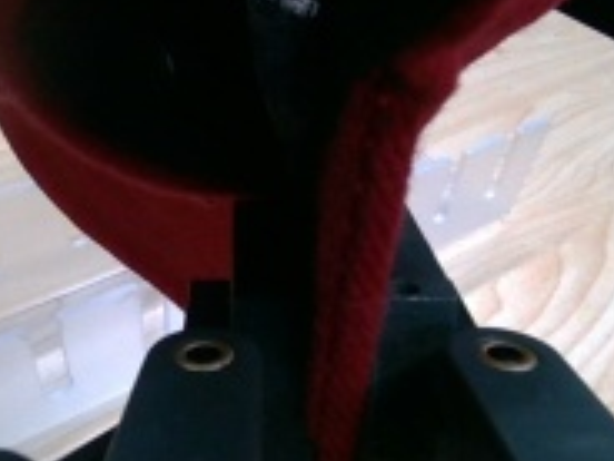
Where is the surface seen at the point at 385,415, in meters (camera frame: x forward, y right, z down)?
(0.083, 0.008, 0.021)

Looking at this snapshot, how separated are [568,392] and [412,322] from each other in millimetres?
17

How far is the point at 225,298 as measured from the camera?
92mm

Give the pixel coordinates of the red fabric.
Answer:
(85, 151)

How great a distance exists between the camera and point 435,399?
0.081m

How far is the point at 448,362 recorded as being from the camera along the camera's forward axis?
0.253ft

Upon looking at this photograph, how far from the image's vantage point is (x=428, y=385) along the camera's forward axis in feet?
0.270

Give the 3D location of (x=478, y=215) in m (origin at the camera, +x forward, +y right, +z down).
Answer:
(0.474, 0.108, -0.010)

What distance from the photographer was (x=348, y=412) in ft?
0.257

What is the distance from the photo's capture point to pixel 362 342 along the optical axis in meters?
0.076

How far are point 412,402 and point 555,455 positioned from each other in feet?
0.074

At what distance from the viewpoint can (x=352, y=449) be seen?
0.081m

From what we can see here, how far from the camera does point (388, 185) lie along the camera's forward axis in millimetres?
72
